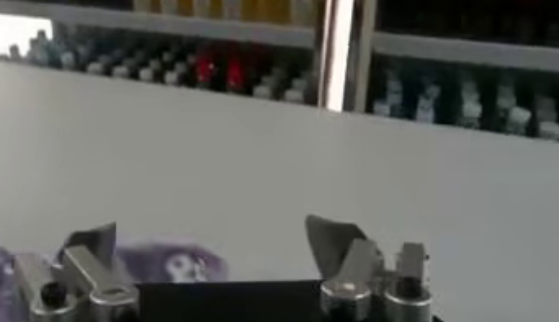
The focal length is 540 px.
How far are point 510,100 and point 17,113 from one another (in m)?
0.939

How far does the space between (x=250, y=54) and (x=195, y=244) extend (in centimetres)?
97.3

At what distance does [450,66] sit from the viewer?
1.258m

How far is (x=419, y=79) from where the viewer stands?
1277 mm

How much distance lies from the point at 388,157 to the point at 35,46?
1277 mm

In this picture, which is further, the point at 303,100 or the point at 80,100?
the point at 303,100

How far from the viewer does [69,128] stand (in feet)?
1.790

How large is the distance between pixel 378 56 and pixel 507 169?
32.04 inches

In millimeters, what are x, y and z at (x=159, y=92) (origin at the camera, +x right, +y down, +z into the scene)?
(-144, -82, 629)

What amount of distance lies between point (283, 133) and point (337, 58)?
49.0cm

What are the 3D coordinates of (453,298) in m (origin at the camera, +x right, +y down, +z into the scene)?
(0.109, 0.086, 0.372)

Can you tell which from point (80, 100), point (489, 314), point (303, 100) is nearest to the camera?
point (489, 314)

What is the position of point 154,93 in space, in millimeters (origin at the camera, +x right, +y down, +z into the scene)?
(-148, -79, 624)

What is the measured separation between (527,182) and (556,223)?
54mm

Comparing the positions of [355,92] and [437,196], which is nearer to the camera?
[437,196]

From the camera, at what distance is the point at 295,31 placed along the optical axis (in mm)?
1098

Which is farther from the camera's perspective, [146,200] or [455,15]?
[455,15]

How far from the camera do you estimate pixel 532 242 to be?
42.4cm

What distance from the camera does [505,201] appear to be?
0.467 m

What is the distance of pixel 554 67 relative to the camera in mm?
1011

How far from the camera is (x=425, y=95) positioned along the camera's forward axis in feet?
3.942

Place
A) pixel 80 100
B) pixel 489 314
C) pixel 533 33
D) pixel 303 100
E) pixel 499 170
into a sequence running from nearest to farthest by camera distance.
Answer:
1. pixel 489 314
2. pixel 499 170
3. pixel 80 100
4. pixel 533 33
5. pixel 303 100

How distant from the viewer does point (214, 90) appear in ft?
4.015
